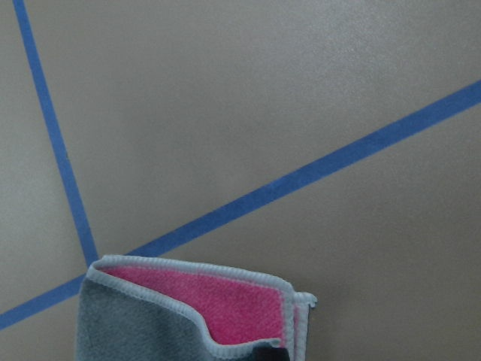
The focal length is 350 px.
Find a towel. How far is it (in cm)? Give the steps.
Pixel: (136, 324)
Edge pixels: (79, 308), (312, 308)
Span in pixels = 312 - 79 = 233 px
Physical span ~ 12.8 cm
Depth = focal length * physical span / span in pixels = 350 * 12.8 / 233 = 19.2 cm
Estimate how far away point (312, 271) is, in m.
0.18
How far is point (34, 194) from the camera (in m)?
0.25
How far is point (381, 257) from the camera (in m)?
0.17
